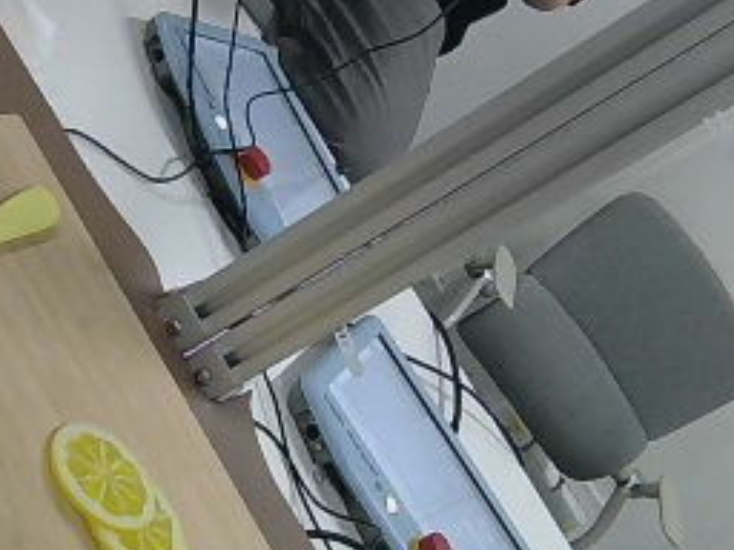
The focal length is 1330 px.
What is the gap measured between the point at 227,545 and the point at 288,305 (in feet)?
0.446

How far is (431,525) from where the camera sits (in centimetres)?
111.8

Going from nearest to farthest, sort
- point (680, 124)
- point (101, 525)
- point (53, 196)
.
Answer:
1. point (101, 525)
2. point (680, 124)
3. point (53, 196)

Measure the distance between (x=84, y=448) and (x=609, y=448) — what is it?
1.934 m

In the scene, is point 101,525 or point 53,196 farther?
point 53,196

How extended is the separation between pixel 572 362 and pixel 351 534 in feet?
4.606

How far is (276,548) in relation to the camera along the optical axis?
2.421 ft

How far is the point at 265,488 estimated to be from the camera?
0.755m

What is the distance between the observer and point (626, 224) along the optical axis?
2362 mm

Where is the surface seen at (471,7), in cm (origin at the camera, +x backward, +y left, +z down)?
(-178.9, -13.7, -35.6)

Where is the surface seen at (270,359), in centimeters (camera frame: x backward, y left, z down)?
(-73.5, 5.4, 4.7)

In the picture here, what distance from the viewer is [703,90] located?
0.647m

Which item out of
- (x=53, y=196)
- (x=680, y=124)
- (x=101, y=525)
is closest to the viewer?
(x=101, y=525)

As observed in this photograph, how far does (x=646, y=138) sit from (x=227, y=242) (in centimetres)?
53.4

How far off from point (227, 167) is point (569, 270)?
1.354m

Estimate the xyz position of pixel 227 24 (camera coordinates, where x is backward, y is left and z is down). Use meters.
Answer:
(-1.398, 0.147, -0.265)

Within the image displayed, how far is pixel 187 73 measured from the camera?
3.830 ft

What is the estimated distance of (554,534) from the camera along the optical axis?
1450mm

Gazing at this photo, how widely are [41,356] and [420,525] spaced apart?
0.545 meters

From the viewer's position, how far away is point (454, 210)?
2.259 feet

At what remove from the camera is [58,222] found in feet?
2.257
